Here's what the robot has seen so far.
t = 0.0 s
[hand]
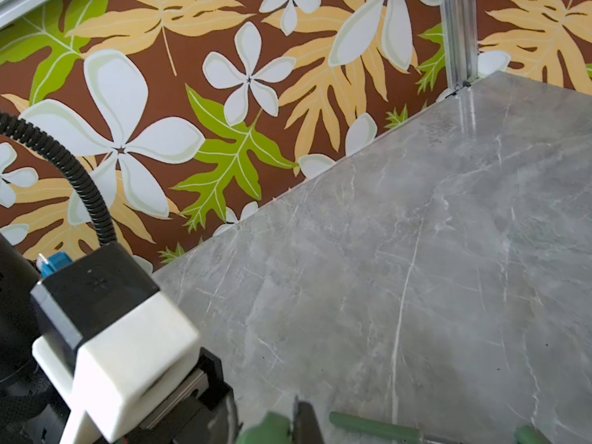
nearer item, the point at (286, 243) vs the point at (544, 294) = the point at (544, 294)
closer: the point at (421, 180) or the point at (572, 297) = the point at (572, 297)
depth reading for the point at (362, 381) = 378 mm
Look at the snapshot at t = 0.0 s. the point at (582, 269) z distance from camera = 387 mm
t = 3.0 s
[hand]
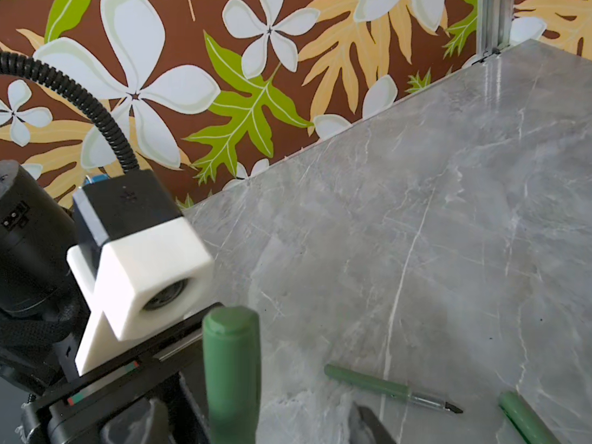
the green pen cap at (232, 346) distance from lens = 75 mm
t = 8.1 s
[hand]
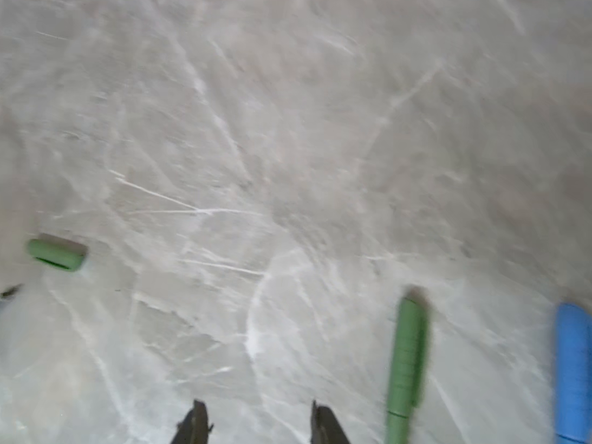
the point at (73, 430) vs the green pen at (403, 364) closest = the green pen at (403, 364)
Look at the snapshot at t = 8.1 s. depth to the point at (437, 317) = 219 mm
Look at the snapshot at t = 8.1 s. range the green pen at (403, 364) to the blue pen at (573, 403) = 74 mm
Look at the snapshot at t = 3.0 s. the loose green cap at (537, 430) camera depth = 301 mm
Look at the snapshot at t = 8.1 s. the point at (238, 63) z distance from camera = 292 mm
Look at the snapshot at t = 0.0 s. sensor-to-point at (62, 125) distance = 501 mm
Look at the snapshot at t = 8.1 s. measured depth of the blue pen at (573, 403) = 189 mm
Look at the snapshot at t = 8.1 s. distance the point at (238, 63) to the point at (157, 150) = 95 mm
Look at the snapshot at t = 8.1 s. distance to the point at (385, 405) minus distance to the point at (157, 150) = -77 mm
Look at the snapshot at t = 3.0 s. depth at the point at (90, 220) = 110 mm
